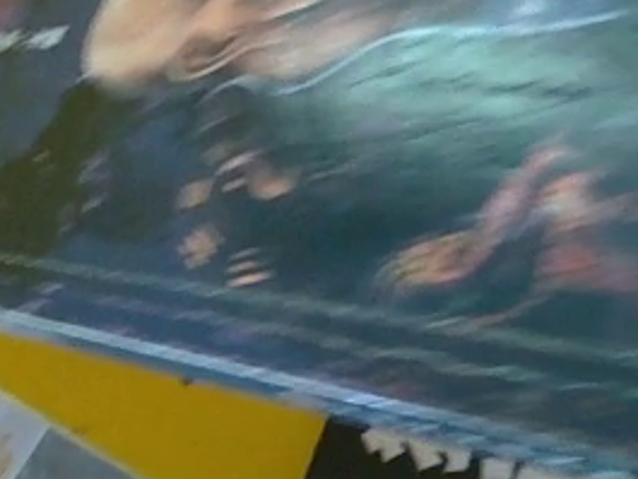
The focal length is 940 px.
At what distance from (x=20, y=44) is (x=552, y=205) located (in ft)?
0.363

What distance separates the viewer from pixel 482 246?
96 mm

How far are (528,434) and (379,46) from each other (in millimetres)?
56

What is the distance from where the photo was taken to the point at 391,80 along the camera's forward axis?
0.378ft

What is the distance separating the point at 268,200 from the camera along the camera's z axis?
0.116 meters

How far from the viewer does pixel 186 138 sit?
131 mm

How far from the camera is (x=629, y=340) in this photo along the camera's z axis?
84mm

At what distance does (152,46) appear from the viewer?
0.480 feet

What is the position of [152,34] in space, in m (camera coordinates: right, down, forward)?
(-0.026, -0.032, 0.148)

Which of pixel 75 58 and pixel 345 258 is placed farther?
pixel 75 58

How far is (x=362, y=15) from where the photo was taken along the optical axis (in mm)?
124

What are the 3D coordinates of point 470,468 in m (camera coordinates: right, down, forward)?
(0.054, 0.083, 0.340)

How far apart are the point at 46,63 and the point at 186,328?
7.0cm

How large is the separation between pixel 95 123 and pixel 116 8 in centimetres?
2.4

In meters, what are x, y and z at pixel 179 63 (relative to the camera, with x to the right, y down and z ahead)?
(-0.021, -0.026, 0.141)

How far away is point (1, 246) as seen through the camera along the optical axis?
142 millimetres

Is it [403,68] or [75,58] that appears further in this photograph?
[75,58]

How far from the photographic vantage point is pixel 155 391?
306 mm

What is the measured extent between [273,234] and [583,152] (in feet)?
0.121

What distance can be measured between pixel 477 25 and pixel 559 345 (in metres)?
0.043
